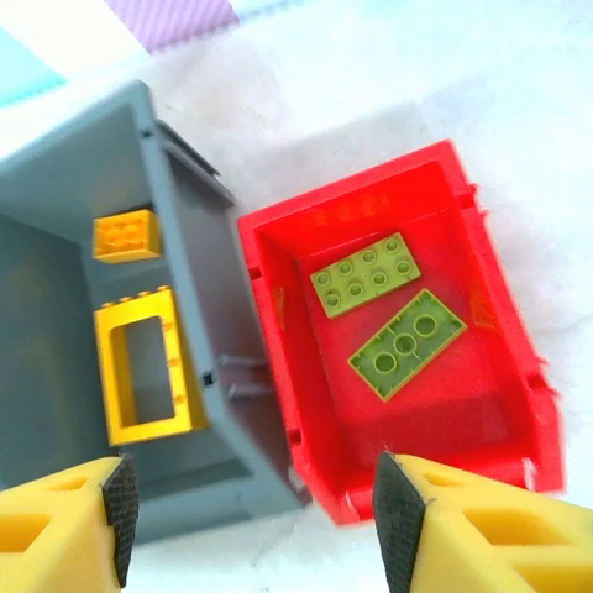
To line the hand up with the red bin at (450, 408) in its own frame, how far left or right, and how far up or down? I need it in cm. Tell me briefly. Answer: It's 11.9 cm right and 11.4 cm down.
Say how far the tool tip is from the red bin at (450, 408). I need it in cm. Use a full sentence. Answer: The straight-line distance between the gripper tips and the red bin at (450, 408) is 23.2 cm.
